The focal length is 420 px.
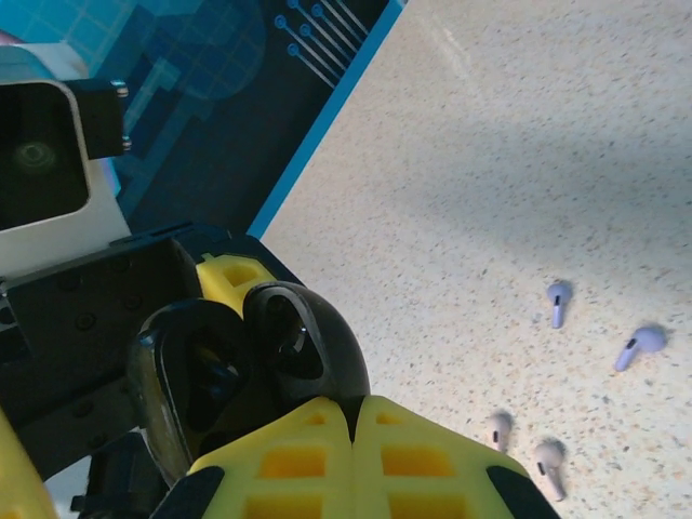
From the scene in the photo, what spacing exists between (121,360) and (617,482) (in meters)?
0.28

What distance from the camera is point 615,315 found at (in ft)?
0.93

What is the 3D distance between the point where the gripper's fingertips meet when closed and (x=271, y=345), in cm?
2.5

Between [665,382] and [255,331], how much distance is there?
0.27m

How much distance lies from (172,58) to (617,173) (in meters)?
0.58

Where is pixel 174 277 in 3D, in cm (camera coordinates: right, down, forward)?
(-6.6, 0.5, 16.0)

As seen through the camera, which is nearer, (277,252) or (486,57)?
(486,57)

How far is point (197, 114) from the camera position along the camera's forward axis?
2.120 ft

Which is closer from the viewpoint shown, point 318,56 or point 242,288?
point 242,288

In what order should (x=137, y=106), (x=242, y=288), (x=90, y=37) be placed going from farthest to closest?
(x=137, y=106) > (x=90, y=37) > (x=242, y=288)

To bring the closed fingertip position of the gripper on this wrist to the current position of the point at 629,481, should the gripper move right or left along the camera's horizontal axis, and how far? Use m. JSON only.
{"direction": "right", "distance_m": 0.162}

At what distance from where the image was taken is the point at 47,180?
0.12 metres

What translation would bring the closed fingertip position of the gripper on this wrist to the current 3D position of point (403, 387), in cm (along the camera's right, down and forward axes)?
(4.9, 7.6, 28.4)

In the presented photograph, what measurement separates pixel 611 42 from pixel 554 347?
28.3 centimetres

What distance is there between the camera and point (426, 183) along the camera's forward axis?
1.532ft

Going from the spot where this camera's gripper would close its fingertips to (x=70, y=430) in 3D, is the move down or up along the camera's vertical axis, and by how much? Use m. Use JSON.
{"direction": "down", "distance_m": 0.021}

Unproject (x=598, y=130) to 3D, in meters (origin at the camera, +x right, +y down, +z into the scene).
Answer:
(0.209, -0.111, 0.348)

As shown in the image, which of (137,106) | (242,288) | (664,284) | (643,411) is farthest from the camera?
(137,106)

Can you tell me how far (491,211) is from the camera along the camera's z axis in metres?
0.39

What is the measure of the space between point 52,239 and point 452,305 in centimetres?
30.9

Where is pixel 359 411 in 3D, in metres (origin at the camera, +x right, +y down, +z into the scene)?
(0.002, 0.029, 0.083)

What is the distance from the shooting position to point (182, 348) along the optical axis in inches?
3.18

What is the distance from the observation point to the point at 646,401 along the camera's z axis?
25.3 centimetres

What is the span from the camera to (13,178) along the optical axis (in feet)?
0.37

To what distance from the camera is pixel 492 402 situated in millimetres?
316

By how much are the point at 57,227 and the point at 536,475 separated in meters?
0.30

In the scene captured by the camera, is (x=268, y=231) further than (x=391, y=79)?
Yes
